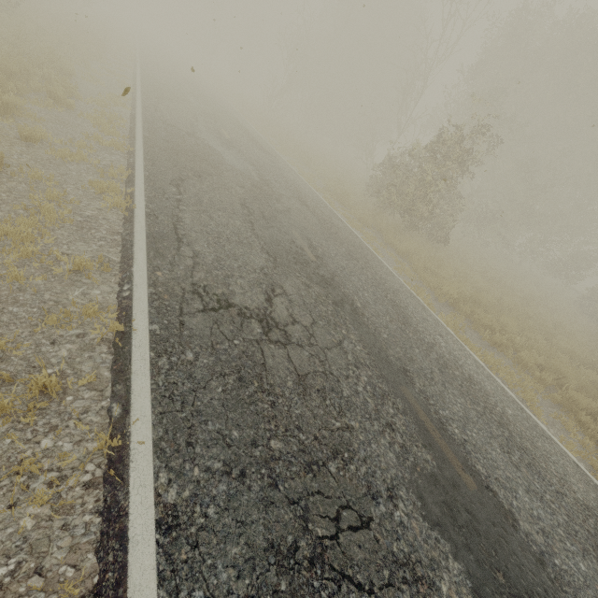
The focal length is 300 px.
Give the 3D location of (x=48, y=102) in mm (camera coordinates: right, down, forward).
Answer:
(-6450, -5057, 7688)

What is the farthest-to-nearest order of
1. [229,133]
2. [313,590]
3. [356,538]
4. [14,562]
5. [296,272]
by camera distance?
1. [229,133]
2. [296,272]
3. [356,538]
4. [313,590]
5. [14,562]

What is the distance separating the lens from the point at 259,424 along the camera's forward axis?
3121mm

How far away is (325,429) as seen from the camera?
11.2 feet

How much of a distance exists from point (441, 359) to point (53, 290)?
649 centimetres

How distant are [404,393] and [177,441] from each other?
328cm

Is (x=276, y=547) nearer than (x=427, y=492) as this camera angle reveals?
Yes

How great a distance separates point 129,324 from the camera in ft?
11.4

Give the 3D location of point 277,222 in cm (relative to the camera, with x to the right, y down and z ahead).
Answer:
(-56, -201, 790)

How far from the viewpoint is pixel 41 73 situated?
894cm

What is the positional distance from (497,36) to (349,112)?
15807 mm

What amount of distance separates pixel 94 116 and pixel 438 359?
10.9m

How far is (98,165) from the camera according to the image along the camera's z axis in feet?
21.2

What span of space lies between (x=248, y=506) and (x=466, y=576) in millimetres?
2201

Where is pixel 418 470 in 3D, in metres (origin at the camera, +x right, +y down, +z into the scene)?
(1.41, 2.02, 3.53)

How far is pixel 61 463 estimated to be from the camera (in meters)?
2.32

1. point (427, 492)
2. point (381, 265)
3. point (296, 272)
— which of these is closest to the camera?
point (427, 492)

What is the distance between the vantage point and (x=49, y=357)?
9.56 feet

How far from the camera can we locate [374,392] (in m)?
4.27

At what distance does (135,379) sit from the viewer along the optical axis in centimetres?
297

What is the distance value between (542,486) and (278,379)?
4.24 m

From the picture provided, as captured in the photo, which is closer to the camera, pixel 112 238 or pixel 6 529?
pixel 6 529

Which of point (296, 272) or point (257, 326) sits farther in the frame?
point (296, 272)
